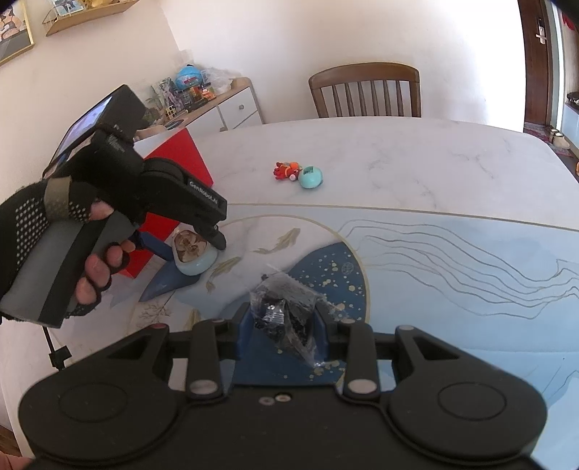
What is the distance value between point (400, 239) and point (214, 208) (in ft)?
0.56

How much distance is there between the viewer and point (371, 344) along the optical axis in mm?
78

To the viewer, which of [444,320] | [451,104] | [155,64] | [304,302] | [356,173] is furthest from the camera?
[155,64]

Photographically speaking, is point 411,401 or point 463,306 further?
point 463,306

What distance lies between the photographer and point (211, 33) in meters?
0.98

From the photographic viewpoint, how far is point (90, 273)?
146 millimetres

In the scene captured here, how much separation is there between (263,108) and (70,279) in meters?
1.32

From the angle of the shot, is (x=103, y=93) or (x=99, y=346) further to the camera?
(x=103, y=93)

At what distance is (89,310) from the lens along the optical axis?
15.4 centimetres

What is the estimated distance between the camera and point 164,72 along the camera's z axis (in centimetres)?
105.3

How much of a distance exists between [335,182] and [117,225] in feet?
0.85

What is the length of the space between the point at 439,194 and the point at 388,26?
97.2cm

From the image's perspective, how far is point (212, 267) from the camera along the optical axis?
286mm

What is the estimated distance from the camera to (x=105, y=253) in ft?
0.55

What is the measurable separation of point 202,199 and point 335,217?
0.475 feet

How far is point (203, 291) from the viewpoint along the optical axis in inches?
10.39

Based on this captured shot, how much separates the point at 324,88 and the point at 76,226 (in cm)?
110.6

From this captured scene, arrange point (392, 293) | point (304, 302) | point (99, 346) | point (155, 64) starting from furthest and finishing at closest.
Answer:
point (155, 64), point (99, 346), point (392, 293), point (304, 302)

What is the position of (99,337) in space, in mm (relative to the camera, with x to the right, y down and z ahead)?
(-222, 108, 254)

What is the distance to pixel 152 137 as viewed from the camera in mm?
408

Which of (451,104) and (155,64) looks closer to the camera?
(451,104)

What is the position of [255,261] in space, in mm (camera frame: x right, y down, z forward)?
(-30, 14, 274)

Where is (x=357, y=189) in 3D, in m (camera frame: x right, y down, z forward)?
(0.088, -0.070, 0.315)
